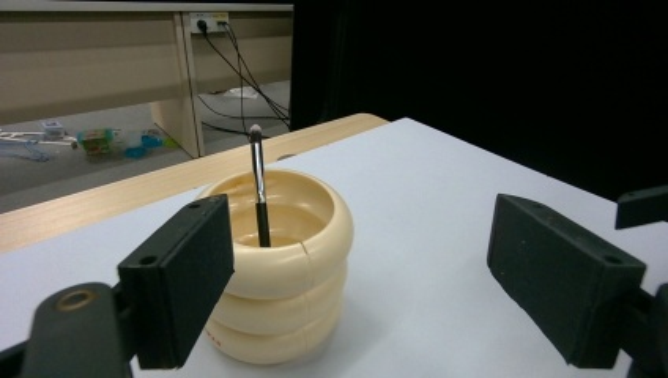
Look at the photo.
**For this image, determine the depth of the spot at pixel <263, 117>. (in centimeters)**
Approximately 216.6 cm.

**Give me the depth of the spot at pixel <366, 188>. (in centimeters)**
41.7 cm, roughly.

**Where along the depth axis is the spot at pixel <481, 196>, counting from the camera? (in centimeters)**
It's 42.6 cm away.

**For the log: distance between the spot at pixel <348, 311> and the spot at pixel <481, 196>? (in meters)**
Estimated: 0.250 m.

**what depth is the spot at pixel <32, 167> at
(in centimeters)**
About 154.2 cm from the camera.

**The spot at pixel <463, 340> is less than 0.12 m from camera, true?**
No.

